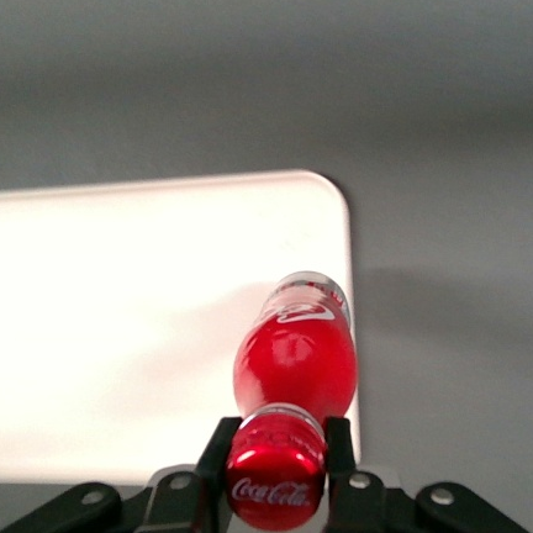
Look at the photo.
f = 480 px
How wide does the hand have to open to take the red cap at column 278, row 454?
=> Best guess: 1.0 in.
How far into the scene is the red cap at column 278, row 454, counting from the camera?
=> It's about 4.7 in away.
